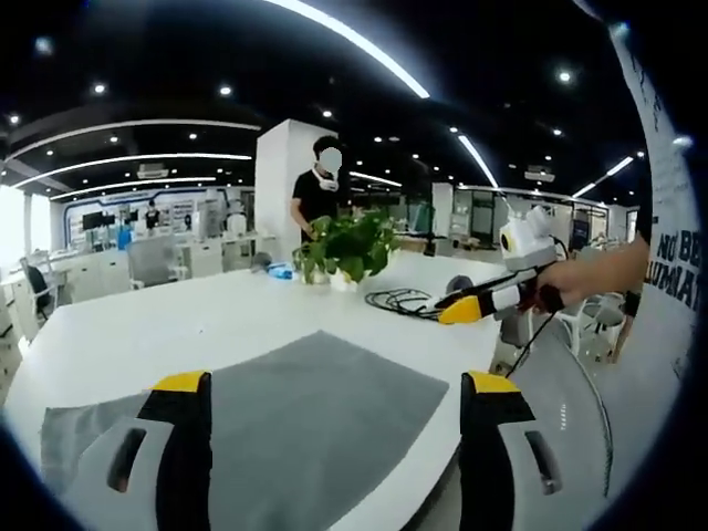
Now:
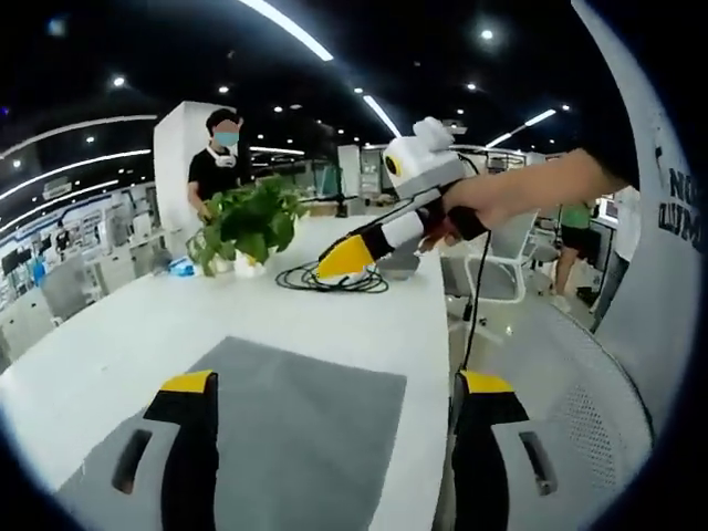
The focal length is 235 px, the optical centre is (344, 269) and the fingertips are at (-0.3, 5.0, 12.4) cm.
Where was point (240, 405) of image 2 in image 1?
[322, 380]
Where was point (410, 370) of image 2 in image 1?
[453, 381]
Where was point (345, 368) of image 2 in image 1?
[408, 370]
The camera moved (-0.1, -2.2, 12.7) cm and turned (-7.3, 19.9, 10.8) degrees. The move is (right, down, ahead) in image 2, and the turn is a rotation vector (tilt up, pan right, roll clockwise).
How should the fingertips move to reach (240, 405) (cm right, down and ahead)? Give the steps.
Same point in image 1: (322, 380)
Lens distortion: too large to triangulate
Estimated depth ≈ 25.9 cm
Right of the camera ≈ -14.2 cm
Down from the camera ≈ 18.7 cm
Offset = (right, down, depth) - fingertips = (-14.2, 18.7, 25.9) - (-0.3, 5.0, 12.4) = (-13.9, 13.7, 13.5) cm
Would the fingertips close on that exact spot? no
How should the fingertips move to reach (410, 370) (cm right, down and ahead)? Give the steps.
Same point in image 1: (453, 381)
Lens distortion: too large to triangulate
Estimated depth ≈ 31.5 cm
Right of the camera ≈ 9.8 cm
Down from the camera ≈ 15.1 cm
Offset = (right, down, depth) - fingertips = (9.8, 15.1, 31.5) - (-0.3, 5.0, 12.4) = (10.1, 10.1, 19.1) cm
Would the fingertips close on that exact spot? no
